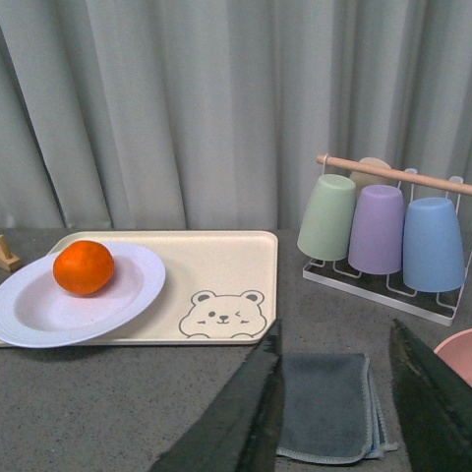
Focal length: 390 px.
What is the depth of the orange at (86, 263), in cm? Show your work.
Real size ≈ 7.8 cm
Edge pixels: (63, 287), (104, 246)
Size in the image = √((104 − 63)² + (287 − 246)²) = 58 px
Depth = focal length × real size / size in the image = 390 × 7.8 / 58 = 52.4 cm
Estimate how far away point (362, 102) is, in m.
0.674
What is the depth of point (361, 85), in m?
0.662
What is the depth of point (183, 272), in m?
0.636
